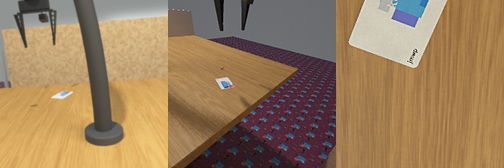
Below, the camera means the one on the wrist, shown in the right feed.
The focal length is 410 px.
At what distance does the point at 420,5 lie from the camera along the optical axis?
0.29 metres

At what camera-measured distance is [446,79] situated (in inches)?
12.29

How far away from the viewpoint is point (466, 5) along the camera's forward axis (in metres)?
0.29

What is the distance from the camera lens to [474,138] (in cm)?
33.5

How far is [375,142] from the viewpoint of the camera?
12.57 inches
